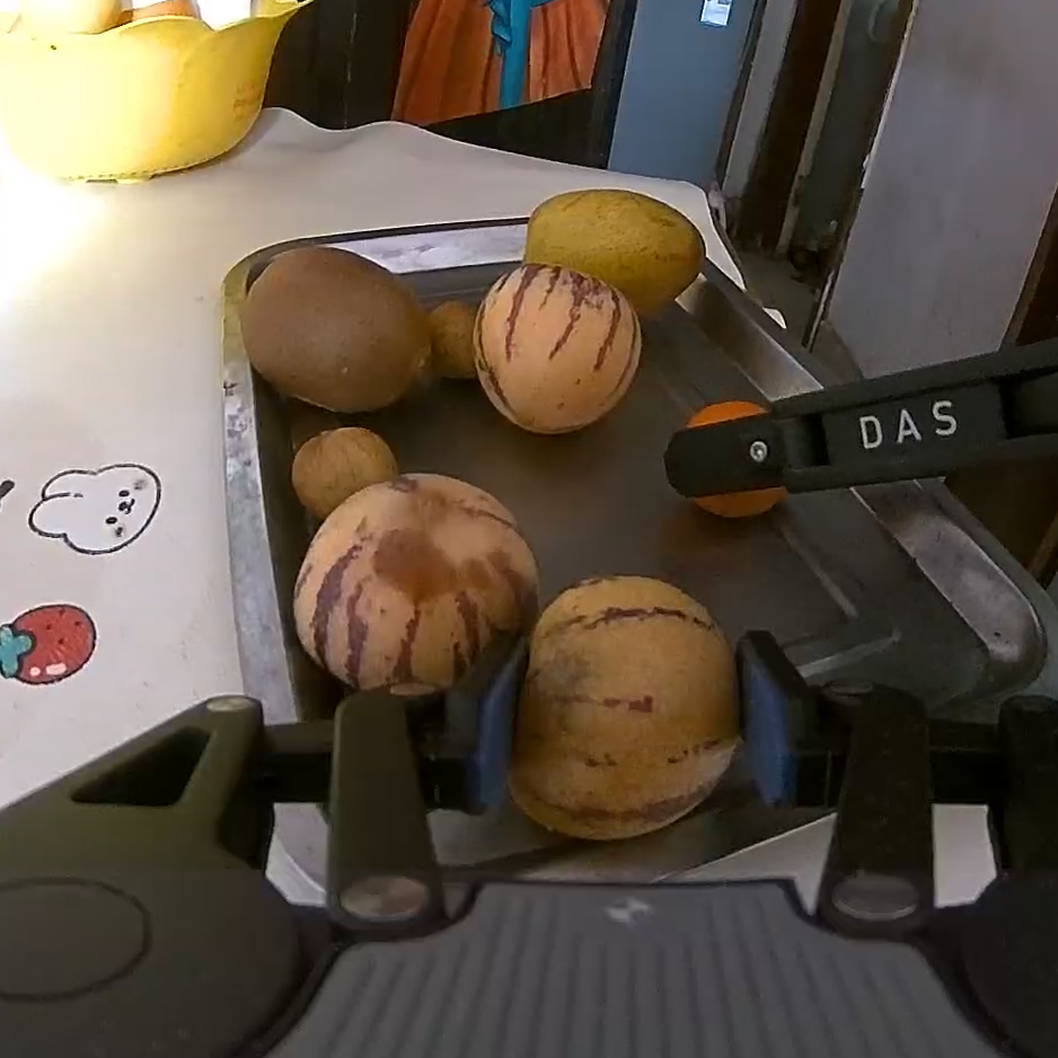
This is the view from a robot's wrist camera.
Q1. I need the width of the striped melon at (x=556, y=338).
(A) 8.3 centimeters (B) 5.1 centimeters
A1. B

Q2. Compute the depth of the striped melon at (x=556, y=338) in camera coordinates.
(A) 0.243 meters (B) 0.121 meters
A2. A

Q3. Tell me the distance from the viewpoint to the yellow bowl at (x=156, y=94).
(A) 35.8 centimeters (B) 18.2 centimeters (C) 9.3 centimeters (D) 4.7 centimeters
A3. A

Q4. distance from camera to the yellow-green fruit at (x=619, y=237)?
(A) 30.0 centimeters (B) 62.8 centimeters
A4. A

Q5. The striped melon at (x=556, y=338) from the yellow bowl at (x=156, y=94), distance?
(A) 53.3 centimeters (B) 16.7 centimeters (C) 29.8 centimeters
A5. C

